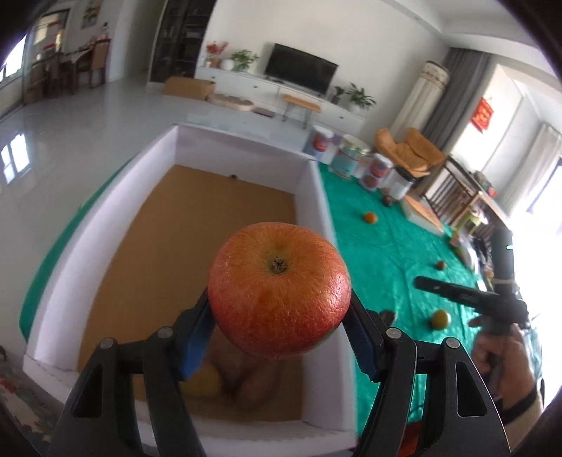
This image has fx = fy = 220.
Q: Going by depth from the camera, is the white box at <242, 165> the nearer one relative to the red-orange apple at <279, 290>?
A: no
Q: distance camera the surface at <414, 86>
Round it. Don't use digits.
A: two hundred seven centimetres
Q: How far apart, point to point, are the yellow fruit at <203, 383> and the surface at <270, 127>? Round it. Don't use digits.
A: two hundred thirty-six centimetres
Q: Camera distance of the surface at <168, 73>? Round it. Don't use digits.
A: two hundred twenty centimetres
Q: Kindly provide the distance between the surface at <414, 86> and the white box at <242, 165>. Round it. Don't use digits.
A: three hundred twenty centimetres
